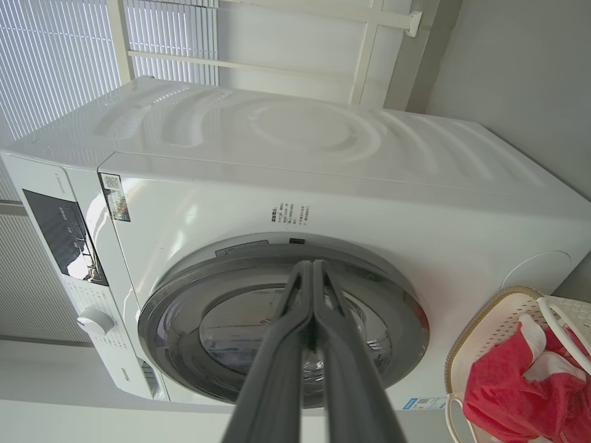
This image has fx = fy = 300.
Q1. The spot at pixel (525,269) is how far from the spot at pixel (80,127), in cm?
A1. Around 71.1 cm.

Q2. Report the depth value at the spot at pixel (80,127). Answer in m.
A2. Roughly 0.460 m.

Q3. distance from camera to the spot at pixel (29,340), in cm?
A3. 202.5 cm.

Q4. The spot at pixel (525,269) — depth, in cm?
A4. About 44.6 cm.

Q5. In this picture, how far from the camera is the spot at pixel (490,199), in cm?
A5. Maybe 41.1 cm.

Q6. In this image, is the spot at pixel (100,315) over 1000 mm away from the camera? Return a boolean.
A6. False

